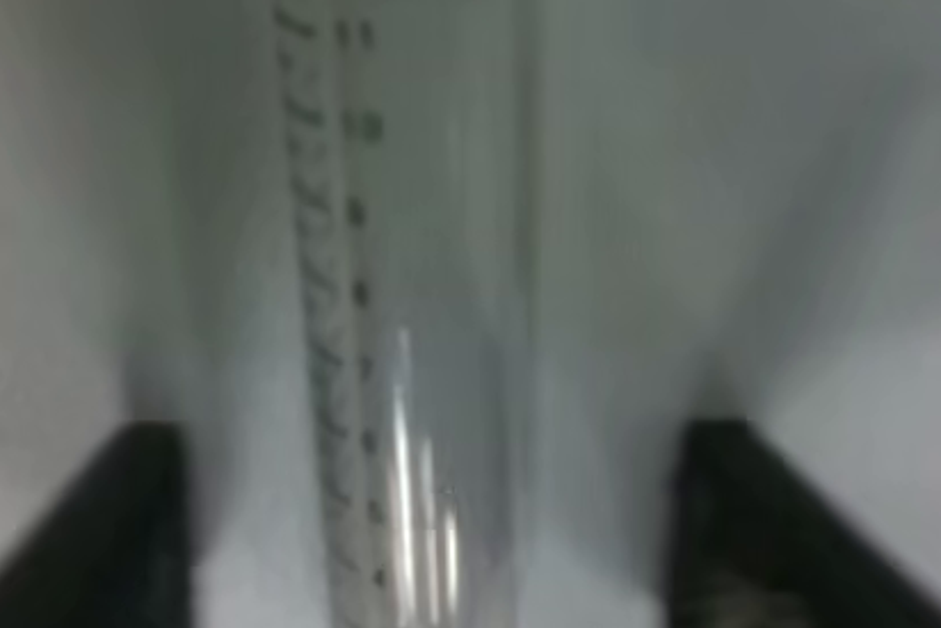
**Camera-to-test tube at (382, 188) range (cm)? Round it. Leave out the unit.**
11

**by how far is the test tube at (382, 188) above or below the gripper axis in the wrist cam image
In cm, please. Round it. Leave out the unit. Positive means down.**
-3

